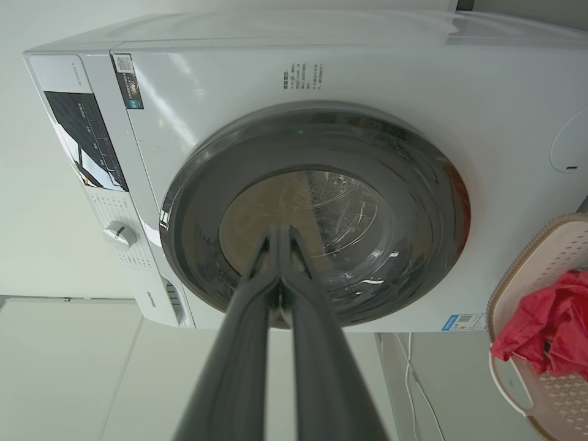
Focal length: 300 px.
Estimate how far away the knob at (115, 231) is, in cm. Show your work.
Physical size ≈ 5.2 cm
Endpoints: (108, 224), (130, 246)
Size in pixels = √((130 − 108)² + (246 − 224)²) = 31 px
Depth = focal length × physical size ÷ size in pixels = 300 × 5.2 ÷ 31 = 50.3 cm
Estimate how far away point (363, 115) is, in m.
0.341
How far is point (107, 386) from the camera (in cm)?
134.4
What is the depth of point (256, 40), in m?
0.347
